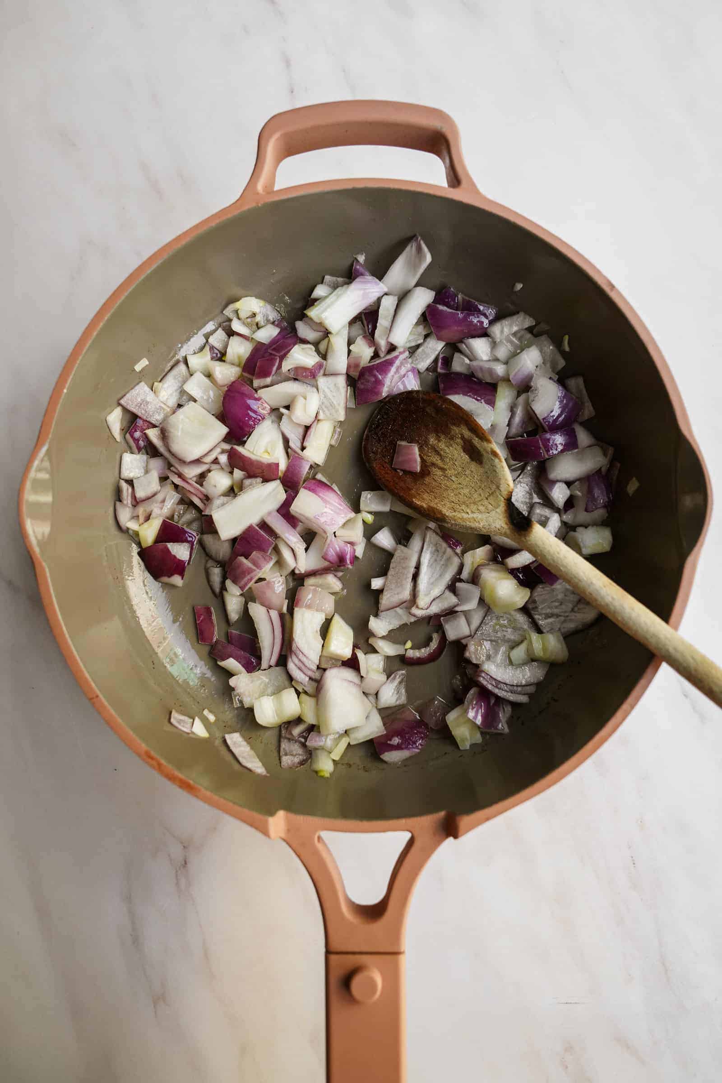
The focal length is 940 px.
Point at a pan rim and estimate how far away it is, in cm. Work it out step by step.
Position in the image: (338, 822)
Endpoints: (256, 827), (468, 188)
Size in the image = sqrt((468 - 256)^2 + (827 - 188)^2) = 673 px
Real size ≈ 23.7 cm
Distance from the camera = focal length * real size / size in the image = 940 * 23.7 / 673 = 33.1 cm
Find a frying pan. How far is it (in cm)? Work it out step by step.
Position in the image: (156, 624)
Endpoints: (345, 1079), (361, 101)
Size in the image = sqrt((361 - 345)^2 + (1079 - 101)^2) = 978 px
Real size ≈ 38.9 cm
Distance from the camera = focal length * real size / size in the image = 940 * 38.9 / 978 = 37.4 cm
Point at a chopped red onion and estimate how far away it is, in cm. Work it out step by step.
Position in the image: (434, 569)
Endpoints: (428, 608), (441, 537)
Size in the image = sqrt((441 - 428)^2 + (608 - 537)^2) = 72 px
Real size ≈ 3.0 cm
Distance from the camera = focal length * real size / size in the image = 940 * 3.0 / 72 = 39.2 cm
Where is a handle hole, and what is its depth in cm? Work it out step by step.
Position in the image: (361, 166)
Endpoints: (278, 168), (441, 164)
Size in the image = sqrt((441 - 278)^2 + (168 - 164)^2) = 163 px
Real size ≈ 7.4 cm
Distance from the camera = focal length * real size / size in the image = 940 * 7.4 / 163 = 42.7 cm
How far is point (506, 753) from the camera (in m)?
0.389
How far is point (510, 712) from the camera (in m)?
0.396
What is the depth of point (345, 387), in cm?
41.0
